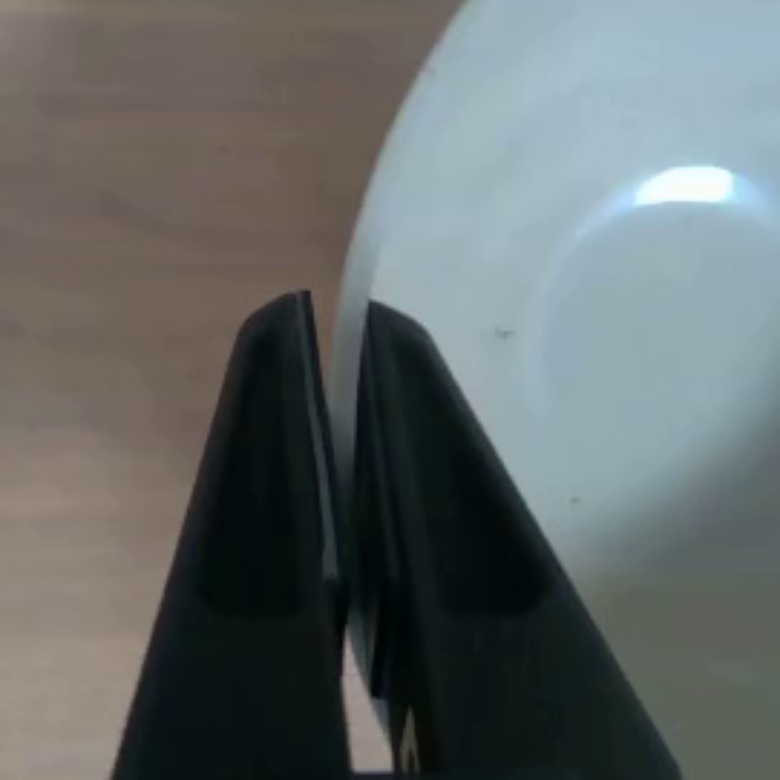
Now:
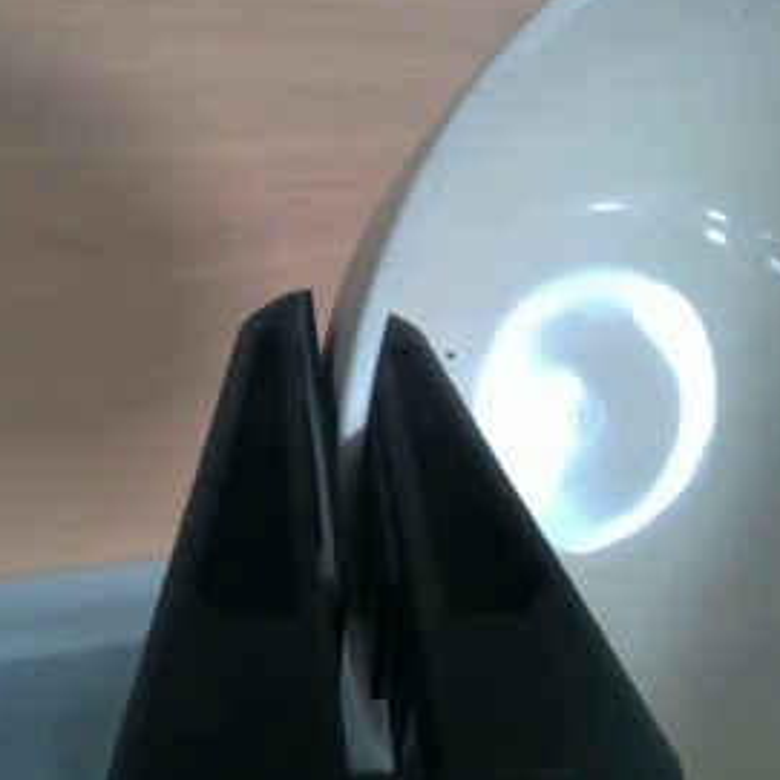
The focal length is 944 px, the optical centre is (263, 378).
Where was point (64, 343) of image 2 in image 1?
[128, 430]
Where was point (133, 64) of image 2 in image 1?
out of view
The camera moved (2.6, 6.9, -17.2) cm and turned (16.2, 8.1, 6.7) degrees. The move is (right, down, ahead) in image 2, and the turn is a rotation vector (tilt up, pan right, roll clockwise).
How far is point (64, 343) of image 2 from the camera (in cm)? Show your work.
In image 1: (128, 430)
Lens distortion: small
With the camera's turn undone = (128, 430) rotated by (-16.2, -8.1, -6.7) degrees = (-1, 741)
Shift in y = 741 - 343 = 398 px
Pixels from centre = 741 - 378 = 363 px
Depth = (focal length * move down - pixels from centre * move ahead) / shift = (944 * 6.9 - 363 * (-17.2)) / 398 = (6513.6 - (-6243.6)) / 398 = 12757.2 / 398 = 32.1 cm
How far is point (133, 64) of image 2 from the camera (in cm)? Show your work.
In image 1: out of view, so can't triangulate
Estimated depth ~ 35.3 cm
